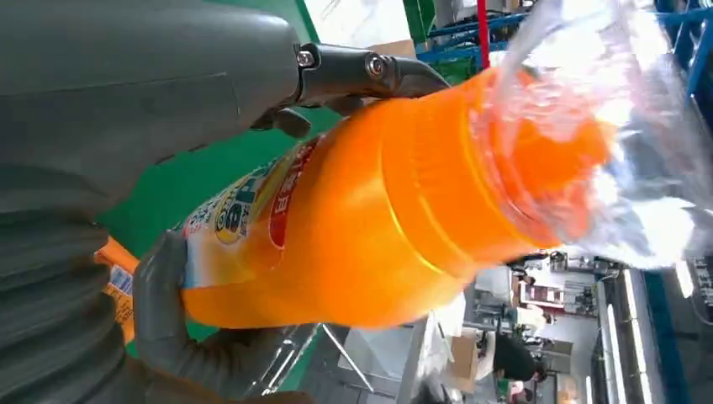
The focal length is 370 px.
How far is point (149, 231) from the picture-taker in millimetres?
409

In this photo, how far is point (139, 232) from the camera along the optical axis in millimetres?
400
